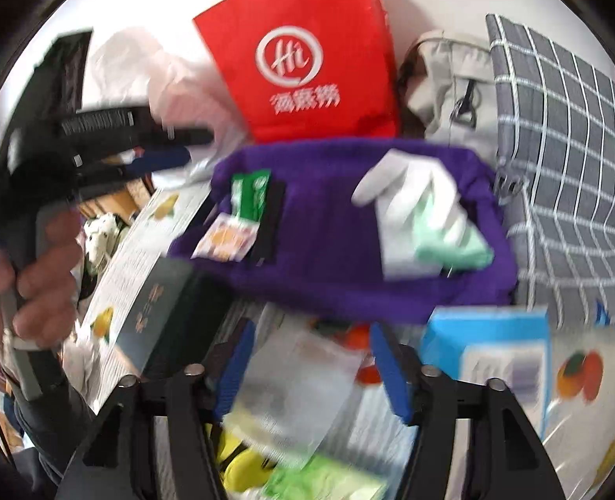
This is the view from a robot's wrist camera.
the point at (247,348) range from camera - 10.4 cm.
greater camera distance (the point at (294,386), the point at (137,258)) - The point at (137,258).
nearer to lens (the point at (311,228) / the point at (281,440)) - The point at (281,440).
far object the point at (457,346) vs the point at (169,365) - The point at (169,365).
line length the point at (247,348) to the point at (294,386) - 9.5 cm.
